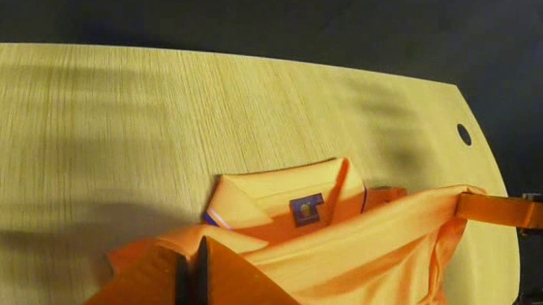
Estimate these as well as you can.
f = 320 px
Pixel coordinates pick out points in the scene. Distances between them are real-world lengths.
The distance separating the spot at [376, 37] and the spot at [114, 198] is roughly 37.1cm.
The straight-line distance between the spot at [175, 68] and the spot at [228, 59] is 7.3cm.
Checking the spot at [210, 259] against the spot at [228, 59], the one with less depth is the spot at [210, 259].
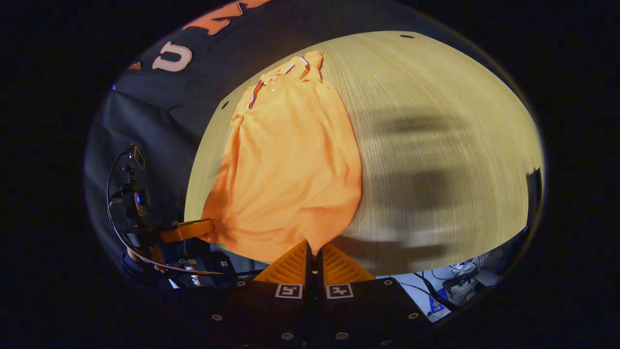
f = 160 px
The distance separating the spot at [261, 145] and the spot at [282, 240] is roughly 17.1cm.
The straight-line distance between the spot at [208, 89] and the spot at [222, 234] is 74.6cm.
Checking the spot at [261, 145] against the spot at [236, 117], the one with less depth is the spot at [261, 145].
